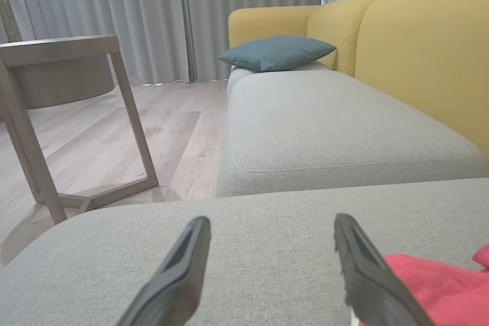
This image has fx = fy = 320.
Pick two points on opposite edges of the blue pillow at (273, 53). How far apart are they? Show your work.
Actual size ~ 56.1 cm
Edges: (227, 63), (327, 43)
Size in the image = sqrt((327 - 227)**2 + (63 - 43)**2) = 102 px
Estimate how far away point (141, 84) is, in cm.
353.5
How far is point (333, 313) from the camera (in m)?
0.25
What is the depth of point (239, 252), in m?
0.32
